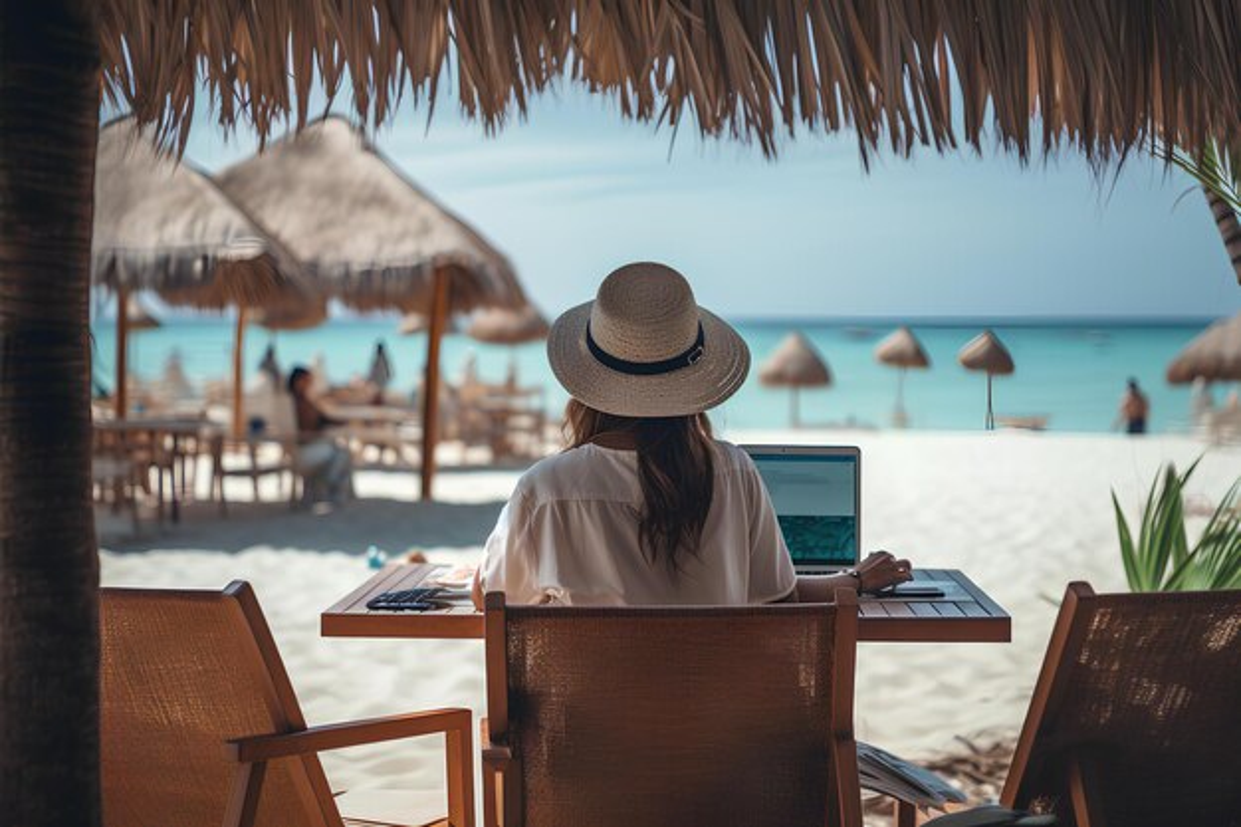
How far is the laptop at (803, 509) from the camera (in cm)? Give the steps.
Opposite edges: (802, 445), (802, 574)
Actual size ≈ 28.8 cm
Apparent size = 574 − 445 = 129 px
Focal length ≈ 1350 px
Depth = focal length × actual size / apparent size = 1350 × 28.8 / 129 = 301.4 cm
